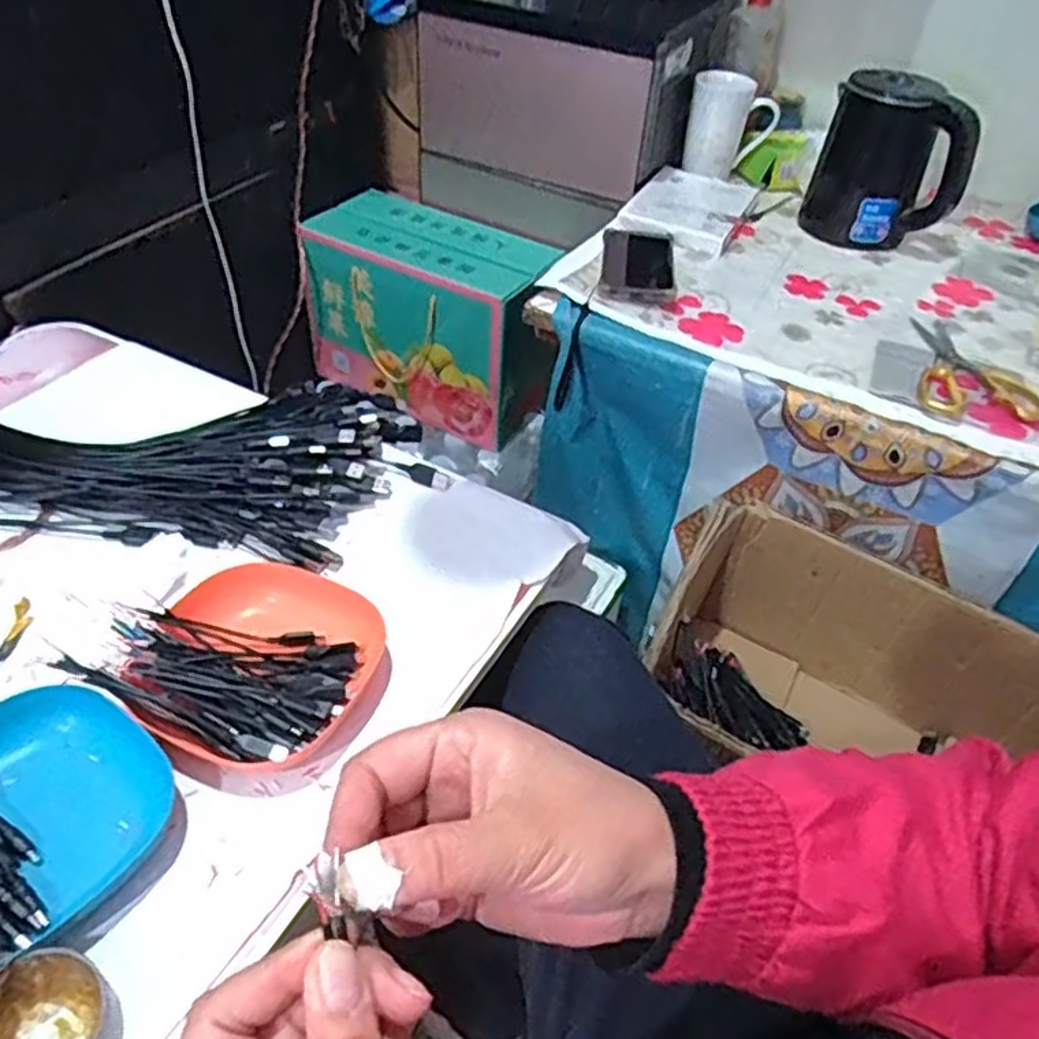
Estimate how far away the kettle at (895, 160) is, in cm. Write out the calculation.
Opposite edges: (918, 74), (860, 250)
True span ≈ 21.7 cm
Span in pixels = √((918 - 860)² + (250 - 74)²) = 185 px
Focal length ≈ 840 px
Depth = focal length × true span / span in pixels = 840 × 21.7 / 185 = 98.5 cm
